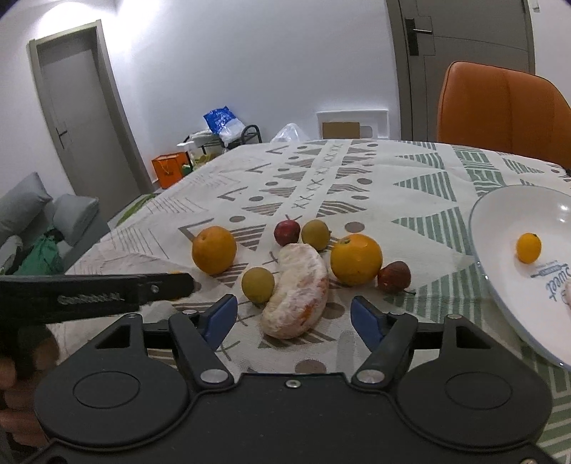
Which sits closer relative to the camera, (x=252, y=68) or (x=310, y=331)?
(x=310, y=331)

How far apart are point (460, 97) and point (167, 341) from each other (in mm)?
692

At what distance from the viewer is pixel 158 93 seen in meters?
1.975

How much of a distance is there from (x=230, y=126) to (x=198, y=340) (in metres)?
1.933

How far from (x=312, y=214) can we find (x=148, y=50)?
2.569 metres

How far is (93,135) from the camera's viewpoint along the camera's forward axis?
193.4cm

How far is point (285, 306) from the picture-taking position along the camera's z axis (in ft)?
0.572

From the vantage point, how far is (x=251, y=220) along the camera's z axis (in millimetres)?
283

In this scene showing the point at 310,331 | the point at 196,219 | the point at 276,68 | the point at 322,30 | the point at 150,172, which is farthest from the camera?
the point at 150,172

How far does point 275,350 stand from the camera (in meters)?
0.163

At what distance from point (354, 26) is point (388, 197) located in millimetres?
1491

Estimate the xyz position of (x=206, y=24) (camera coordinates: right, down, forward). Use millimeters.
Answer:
(-643, -1562, 1431)

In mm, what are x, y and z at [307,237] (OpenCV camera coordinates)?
(12, 2, 228)

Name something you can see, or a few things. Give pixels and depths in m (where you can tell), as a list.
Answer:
- peeled citrus segment (295, 293): 0.180 m
- white plate (489, 271): 0.138 m
- small yellow fruit (528, 247)

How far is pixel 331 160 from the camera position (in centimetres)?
39.0

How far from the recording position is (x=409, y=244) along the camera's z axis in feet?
0.700

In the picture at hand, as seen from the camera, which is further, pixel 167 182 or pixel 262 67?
pixel 167 182

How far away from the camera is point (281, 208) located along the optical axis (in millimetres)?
294
